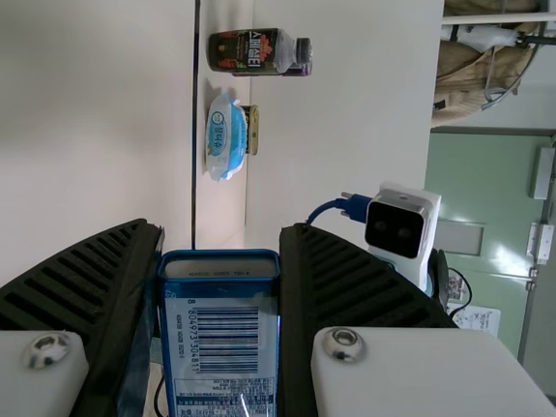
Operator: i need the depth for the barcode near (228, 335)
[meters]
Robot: From where the picture was taken, the barcode near (228, 335) is about 0.114m away.
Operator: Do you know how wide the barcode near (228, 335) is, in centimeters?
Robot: From the image, the width of the barcode near (228, 335) is estimated at 1.8cm.
